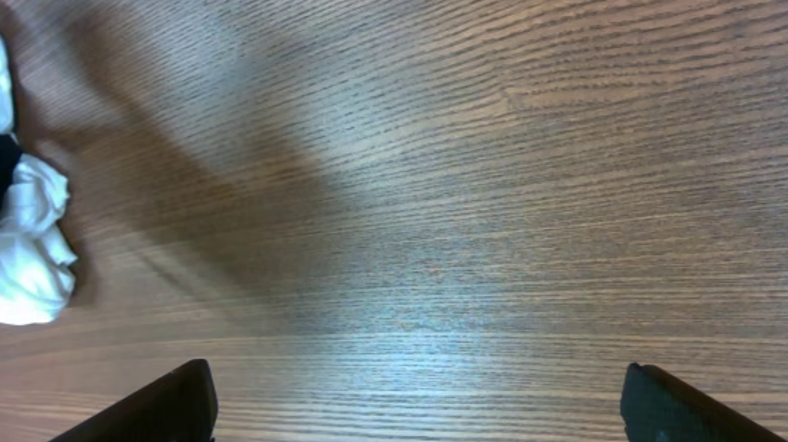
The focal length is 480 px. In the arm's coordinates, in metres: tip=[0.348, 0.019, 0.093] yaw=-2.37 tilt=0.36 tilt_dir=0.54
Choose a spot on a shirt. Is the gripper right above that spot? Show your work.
Shirt: pixel (19, 242)
Going straight down, the gripper lands at: (521, 215)
Offset right in the image ≈ -0.286 m
Offset up in the image ≈ -0.047 m
Image right, in the arm's axes = (cos(yaw), sin(yaw)) = (cos(-2.37), sin(-2.37)) = (-0.717, -0.697)
Image up, in the arm's axes = (-sin(yaw), cos(yaw)) = (0.697, -0.717)
Move = offset right × image right + offset up × image up = -0.286 × (-0.717, -0.697) + (-0.047) × (0.697, -0.717) = (0.172, 0.233) m
Target = tip + move = (0.348, 0.019) + (0.172, 0.233) = (0.520, 0.252) m
Length of the move = √(0.172² + 0.233²) = 0.290 m
Lined up (within 0.02 m)? 0.290 ≥ 0.02, so no
